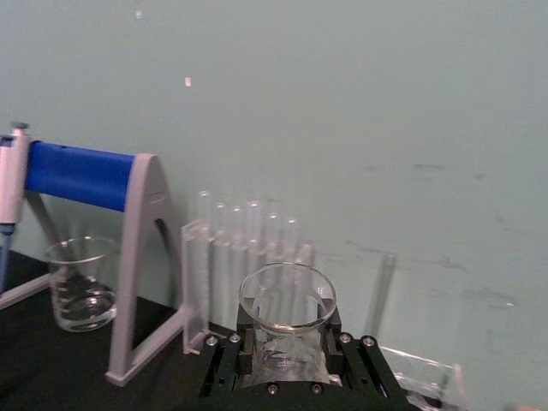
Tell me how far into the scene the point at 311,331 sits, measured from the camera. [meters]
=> The camera is 0.141 meters from the point at 311,331.
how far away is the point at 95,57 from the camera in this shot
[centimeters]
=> Roughly 49.3 centimeters from the viewpoint.
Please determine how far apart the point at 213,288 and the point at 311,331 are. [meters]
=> ~0.384 meters
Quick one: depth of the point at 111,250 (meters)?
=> Somewhere near 0.495 meters.
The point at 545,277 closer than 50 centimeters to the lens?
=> yes
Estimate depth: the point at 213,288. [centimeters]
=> That's 50.4 centimeters.
